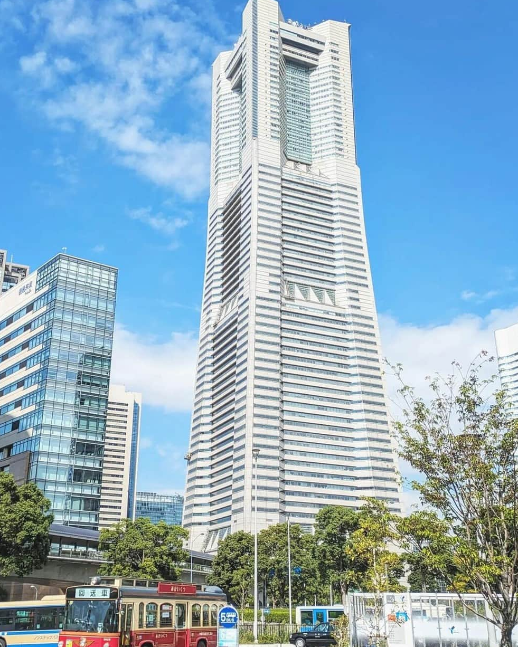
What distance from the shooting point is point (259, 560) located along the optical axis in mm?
79370

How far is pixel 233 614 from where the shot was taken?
45.7ft

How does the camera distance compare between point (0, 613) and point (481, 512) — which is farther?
point (0, 613)

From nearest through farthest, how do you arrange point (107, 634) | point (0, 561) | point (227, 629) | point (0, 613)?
1. point (227, 629)
2. point (107, 634)
3. point (0, 613)
4. point (0, 561)

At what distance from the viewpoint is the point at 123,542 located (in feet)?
193

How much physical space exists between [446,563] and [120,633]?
14.2 meters

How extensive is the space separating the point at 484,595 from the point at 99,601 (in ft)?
50.7

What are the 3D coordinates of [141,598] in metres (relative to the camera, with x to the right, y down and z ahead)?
(-4.77, 11.22, 25.56)

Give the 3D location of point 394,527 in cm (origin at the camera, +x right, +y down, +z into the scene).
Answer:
(370, 559, 1732)

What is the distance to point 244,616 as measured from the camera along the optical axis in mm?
65706

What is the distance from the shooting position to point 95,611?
23.9 m

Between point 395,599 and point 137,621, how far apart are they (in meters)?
10.4

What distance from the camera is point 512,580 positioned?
14.4 metres

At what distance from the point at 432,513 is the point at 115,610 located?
14.1 metres

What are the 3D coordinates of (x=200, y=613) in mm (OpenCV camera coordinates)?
(-2804, 14008, 30325)

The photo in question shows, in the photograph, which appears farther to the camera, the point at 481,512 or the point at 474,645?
the point at 474,645

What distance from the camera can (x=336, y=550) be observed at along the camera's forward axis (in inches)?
3092

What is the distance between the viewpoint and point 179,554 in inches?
2385

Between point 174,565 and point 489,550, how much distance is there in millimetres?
51703

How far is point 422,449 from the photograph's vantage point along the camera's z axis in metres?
16.4

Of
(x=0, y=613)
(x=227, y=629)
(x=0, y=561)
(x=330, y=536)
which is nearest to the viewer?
(x=227, y=629)

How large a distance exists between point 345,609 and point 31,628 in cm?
1854

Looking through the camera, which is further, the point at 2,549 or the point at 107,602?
the point at 2,549
